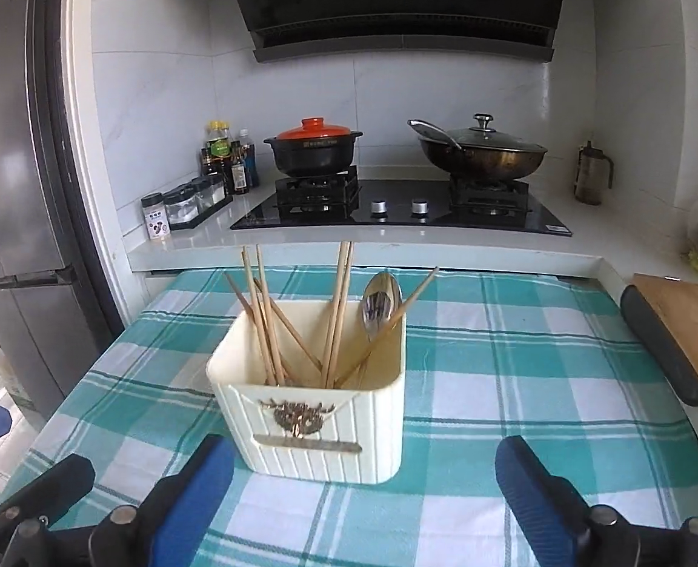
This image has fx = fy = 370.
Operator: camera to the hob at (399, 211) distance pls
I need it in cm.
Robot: 82.4 cm
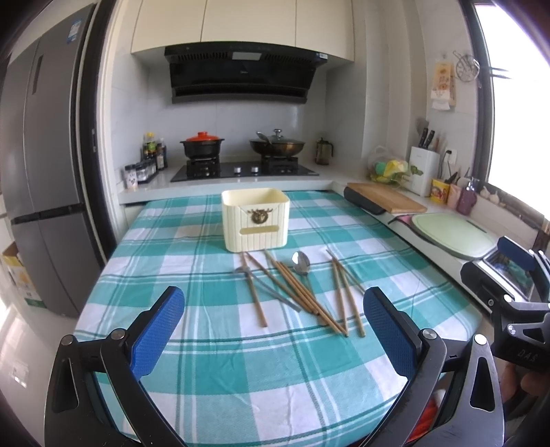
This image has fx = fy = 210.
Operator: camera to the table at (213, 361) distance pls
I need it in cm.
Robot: 25.7 cm
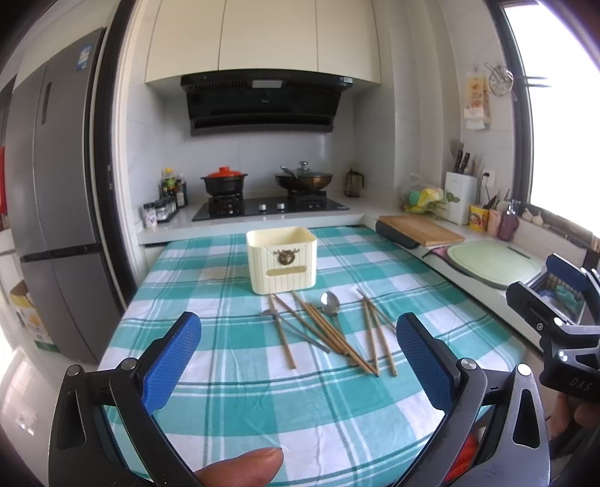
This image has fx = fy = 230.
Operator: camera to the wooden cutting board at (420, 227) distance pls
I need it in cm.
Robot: 79.5 cm
